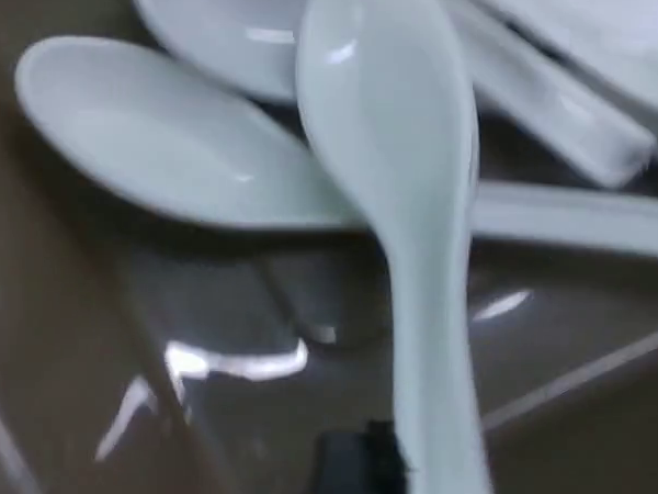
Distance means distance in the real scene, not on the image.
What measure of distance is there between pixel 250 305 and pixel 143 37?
6.9 cm

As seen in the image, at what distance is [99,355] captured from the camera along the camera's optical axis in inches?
8.44

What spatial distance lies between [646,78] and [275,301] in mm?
93

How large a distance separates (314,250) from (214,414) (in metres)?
0.045

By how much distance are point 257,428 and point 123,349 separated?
0.035m

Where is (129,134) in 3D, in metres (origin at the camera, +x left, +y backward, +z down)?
(0.044, -0.215, -0.025)

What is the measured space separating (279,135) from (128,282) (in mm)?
50

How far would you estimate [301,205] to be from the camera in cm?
21.5

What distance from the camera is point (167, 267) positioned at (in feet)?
0.755

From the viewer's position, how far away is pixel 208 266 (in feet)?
0.756

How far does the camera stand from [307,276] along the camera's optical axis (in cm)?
23.1

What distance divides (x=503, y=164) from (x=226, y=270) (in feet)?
0.225

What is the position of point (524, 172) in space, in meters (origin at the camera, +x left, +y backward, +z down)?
(-0.045, -0.232, -0.017)

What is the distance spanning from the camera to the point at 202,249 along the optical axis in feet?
0.758

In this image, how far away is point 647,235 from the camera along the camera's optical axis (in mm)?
227

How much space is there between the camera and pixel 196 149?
8.43 inches

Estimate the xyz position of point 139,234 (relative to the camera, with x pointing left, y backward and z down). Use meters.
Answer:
(0.045, -0.231, -0.003)

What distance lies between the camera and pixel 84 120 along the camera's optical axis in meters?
0.213
